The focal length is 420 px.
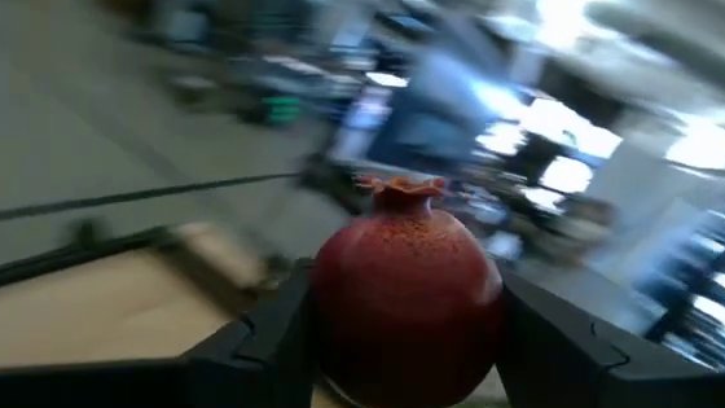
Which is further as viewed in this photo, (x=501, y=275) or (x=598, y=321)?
(x=501, y=275)

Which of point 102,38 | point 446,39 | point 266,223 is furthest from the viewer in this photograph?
point 102,38

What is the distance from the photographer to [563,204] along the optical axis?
3.773 metres

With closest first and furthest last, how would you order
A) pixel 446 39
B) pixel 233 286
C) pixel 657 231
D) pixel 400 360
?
pixel 400 360
pixel 233 286
pixel 446 39
pixel 657 231

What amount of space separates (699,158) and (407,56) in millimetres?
3826

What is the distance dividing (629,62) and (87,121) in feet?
14.830

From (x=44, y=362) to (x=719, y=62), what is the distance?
4547 millimetres

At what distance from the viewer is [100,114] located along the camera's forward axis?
10.409 feet

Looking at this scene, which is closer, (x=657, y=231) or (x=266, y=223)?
(x=266, y=223)

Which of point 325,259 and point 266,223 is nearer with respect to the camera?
point 325,259

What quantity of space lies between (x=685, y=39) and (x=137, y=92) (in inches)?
192.32

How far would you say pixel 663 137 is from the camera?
370.2cm

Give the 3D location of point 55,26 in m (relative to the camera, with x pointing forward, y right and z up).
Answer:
(4.199, -3.095, 1.785)

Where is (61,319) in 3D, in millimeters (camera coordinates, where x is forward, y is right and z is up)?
(555, -402, -154)

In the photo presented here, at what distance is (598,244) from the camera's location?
384.5cm

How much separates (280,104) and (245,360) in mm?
5408

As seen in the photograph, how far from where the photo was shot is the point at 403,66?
3.486 ft

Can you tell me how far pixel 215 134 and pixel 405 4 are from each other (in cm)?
265.3

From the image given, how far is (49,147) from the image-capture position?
2.464 metres

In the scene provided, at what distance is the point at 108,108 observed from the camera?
10.981 feet

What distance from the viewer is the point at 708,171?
3.605 m

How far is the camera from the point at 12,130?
2.421 metres

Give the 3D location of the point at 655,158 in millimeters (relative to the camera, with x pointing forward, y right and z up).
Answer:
(3721, 2634, 407)
